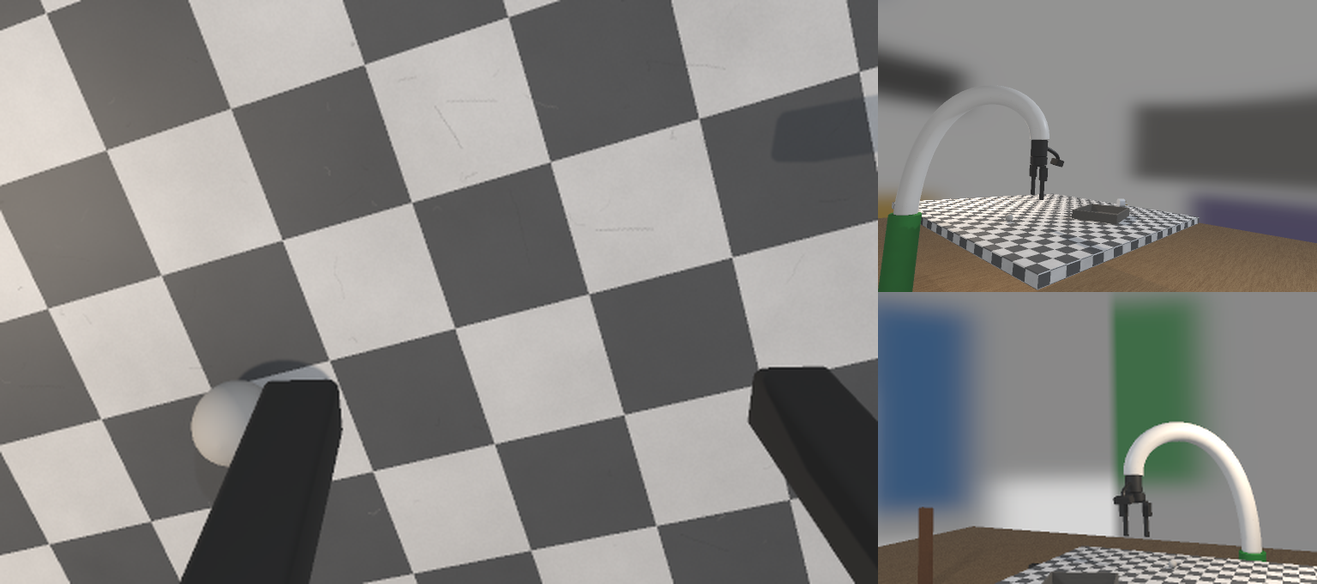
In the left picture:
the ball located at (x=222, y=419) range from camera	8.4 inches
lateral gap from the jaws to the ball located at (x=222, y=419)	left 3.3 inches
